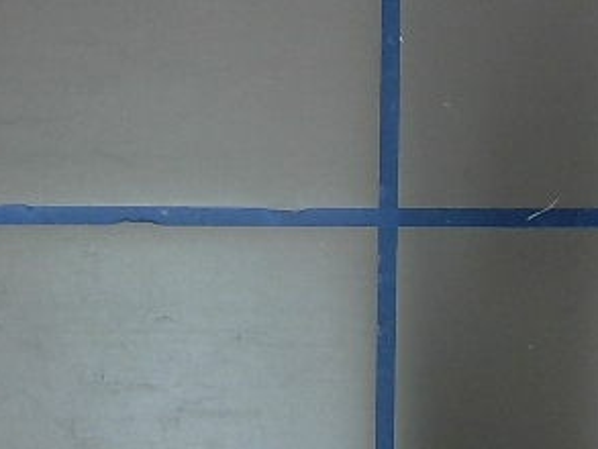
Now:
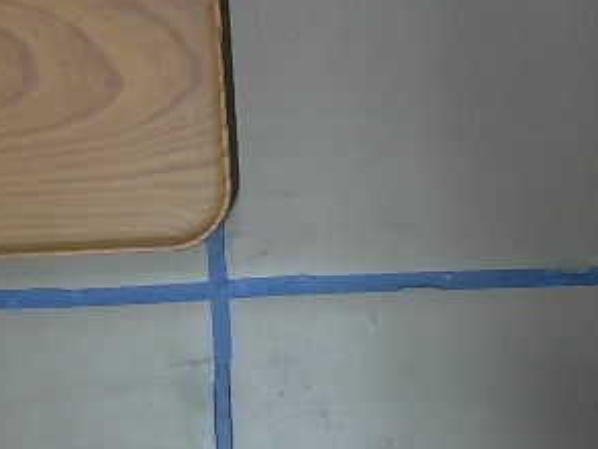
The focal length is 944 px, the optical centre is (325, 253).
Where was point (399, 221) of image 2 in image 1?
[117, 154]
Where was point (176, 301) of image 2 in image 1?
out of view
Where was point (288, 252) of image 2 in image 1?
[6, 181]
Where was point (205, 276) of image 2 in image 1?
out of view
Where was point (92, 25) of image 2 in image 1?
out of view
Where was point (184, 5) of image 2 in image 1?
out of view
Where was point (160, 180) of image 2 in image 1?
out of view
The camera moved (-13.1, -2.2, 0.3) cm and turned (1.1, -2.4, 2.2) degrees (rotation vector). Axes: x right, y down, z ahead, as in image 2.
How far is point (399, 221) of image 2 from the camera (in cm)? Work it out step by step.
Match in image 1: (117, 154)
Lens distortion: small
Without the rotation = (117, 154) rotated by (-1.1, 2.4, -2.2) degrees = (155, 180)
Disparity in x = 155 - 399 = -244 px
Pixels from centre = 155 - 325 = -170 px
Depth = (focal length × move right - pixels from centre × move ahead) / disparity = (944 × (-13.1) - (-170) × 0.3) / (-244) = (-12366.4 - (-51)) / (-244) = -12315.4 / (-244) = 50.5 cm
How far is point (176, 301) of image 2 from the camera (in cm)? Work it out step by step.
Match in image 1: out of view, so can't triangulate
Depth by eye ≈ 51.8 cm
